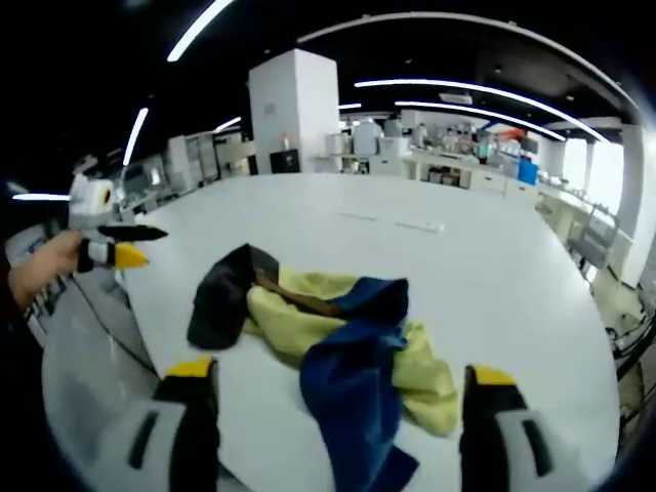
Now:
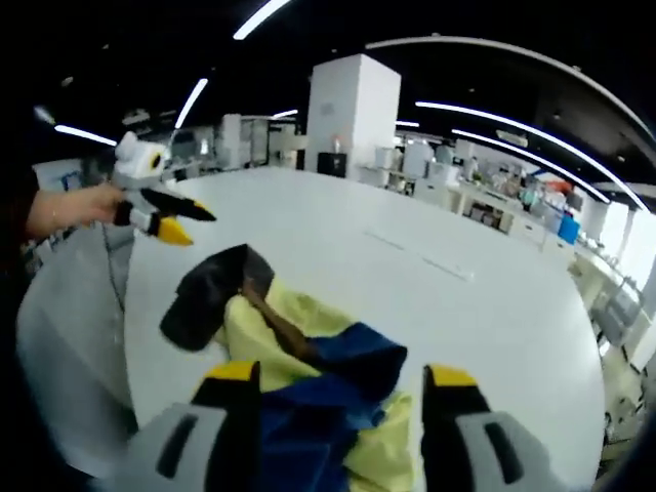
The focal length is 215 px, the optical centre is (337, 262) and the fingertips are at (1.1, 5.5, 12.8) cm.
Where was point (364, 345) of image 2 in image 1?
[373, 289]
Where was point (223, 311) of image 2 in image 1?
[246, 303]
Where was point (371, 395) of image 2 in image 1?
[391, 320]
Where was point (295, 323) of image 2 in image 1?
[311, 294]
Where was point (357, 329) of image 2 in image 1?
[363, 281]
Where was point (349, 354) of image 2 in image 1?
[365, 298]
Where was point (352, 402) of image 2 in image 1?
[379, 329]
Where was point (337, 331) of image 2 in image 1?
[349, 288]
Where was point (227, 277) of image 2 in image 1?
[239, 274]
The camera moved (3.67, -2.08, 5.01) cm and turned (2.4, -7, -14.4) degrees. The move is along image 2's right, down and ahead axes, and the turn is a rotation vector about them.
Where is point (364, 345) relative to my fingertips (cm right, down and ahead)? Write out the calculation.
In image 1: (373, 289)
Lens distortion: too large to triangulate
Depth ≈ 18.6 cm
Right of the camera ≈ 2.5 cm
Down from the camera ≈ 7.6 cm
Offset = (right, down, depth) − fingertips = (2.5, 7.6, 18.6) − (1.1, 5.5, 12.8) = (1.4, 2.1, 5.8) cm
Is that point where the fingertips would close? no
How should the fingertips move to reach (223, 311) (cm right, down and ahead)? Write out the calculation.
In image 1: (246, 303)
Lens distortion: too large to triangulate
Depth ≈ 23.3 cm
Right of the camera ≈ -13.9 cm
Down from the camera ≈ 5.9 cm
Offset = (right, down, depth) − fingertips = (-13.9, 5.9, 23.3) − (1.1, 5.5, 12.8) = (-15.0, 0.4, 10.5) cm
Is that point where the fingertips would close? no
